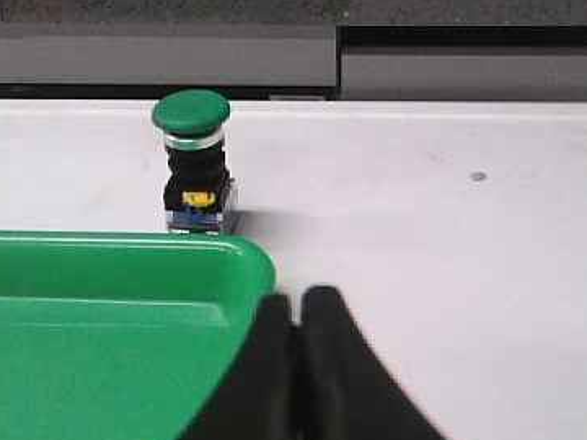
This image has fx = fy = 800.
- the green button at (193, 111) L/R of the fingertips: left
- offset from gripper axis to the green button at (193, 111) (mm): 52 left; 54 down
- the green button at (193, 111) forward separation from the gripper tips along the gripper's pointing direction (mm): 265
